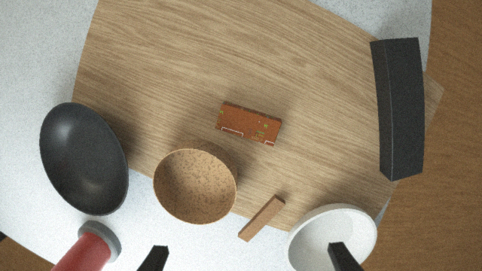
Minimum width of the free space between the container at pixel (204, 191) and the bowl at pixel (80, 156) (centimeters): 3.4 cm
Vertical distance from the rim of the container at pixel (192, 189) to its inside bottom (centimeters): 3.6 cm
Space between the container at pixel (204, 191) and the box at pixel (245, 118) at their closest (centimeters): 2.2 cm
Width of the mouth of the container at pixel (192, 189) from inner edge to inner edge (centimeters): 10.1 cm
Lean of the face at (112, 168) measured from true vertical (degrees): 86 degrees
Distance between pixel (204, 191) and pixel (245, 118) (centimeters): 11.7 cm
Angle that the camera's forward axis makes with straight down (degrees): 16 degrees
